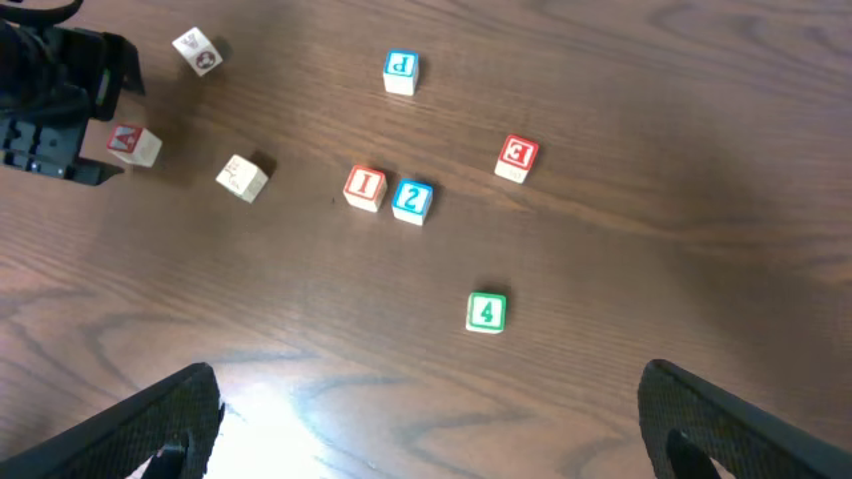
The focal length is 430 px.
1. Discarding the one that sits lower in the picture, which of the wooden cube at column 241, row 177 or the white-and-green cube at column 486, row 305 is kept?
the wooden cube
2. Relative to the wooden cube at column 241, row 177, is the camera's pointing error a leftward one?
no
3. To swap the places of the white-and-green cube at column 486, row 305 and the wooden cube at column 241, row 177, which way in the image must the wooden cube at column 241, row 177 move, right or left?
right
